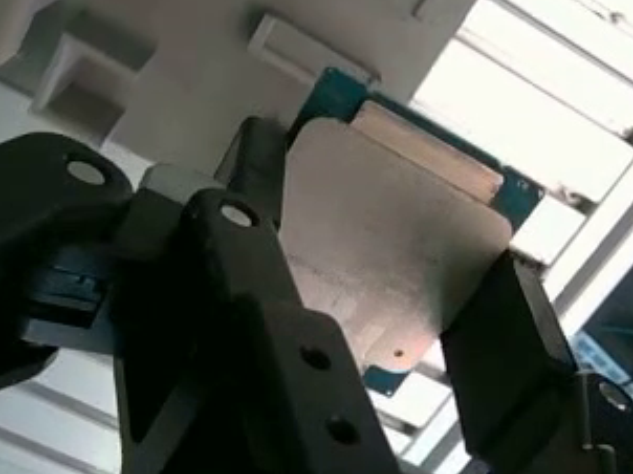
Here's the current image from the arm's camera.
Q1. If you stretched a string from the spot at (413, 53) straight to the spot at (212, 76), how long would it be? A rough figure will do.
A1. approximately 3 inches

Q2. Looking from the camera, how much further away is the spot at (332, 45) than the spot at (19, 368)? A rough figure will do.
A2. approximately 10 inches

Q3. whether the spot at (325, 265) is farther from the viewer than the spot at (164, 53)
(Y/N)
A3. N

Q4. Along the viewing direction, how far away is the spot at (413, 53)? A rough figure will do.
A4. approximately 14 inches

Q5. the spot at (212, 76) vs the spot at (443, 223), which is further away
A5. the spot at (212, 76)

